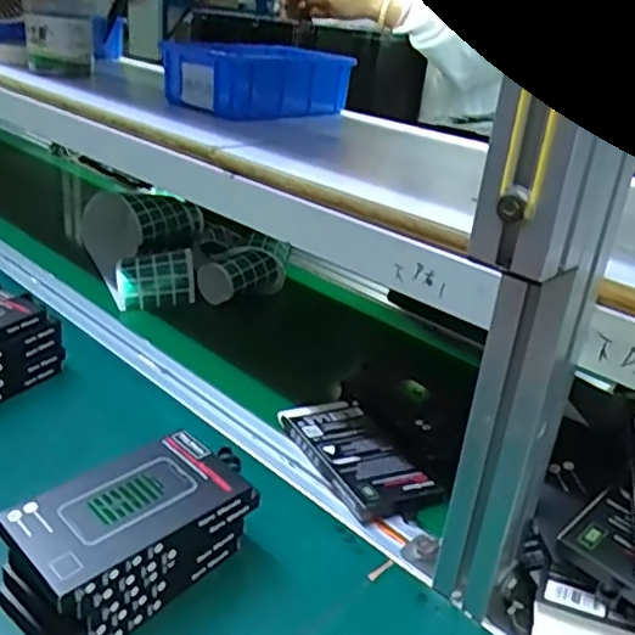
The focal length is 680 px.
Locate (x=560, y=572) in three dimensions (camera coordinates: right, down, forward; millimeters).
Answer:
(148, 155, 413)

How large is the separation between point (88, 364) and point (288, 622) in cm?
35.3

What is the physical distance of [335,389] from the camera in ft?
2.550

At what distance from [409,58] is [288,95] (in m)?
0.366

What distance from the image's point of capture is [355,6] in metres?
1.062

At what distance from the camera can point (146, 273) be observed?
79.8 centimetres

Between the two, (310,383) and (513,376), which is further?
(310,383)

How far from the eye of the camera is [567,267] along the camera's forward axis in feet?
1.074

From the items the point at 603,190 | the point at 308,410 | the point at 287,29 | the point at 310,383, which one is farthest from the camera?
the point at 287,29

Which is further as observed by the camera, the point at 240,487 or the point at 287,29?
the point at 287,29

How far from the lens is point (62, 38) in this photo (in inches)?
31.82

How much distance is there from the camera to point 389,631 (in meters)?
0.429

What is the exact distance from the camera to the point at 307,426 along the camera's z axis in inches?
23.32

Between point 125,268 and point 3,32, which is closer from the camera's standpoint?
point 125,268

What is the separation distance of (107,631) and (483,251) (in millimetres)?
302

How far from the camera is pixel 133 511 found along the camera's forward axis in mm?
409

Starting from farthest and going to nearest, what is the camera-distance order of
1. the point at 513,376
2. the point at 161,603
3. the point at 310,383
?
the point at 310,383 > the point at 161,603 > the point at 513,376

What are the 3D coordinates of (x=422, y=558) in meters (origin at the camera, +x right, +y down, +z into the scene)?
(0.074, 0.169, 0.476)

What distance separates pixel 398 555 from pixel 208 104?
495mm

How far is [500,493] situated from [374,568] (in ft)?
0.394

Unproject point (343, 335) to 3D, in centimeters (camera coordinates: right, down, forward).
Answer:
(3.0, 2.0, 78.1)

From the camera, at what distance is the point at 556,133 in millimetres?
285

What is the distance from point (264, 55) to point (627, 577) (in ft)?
1.821
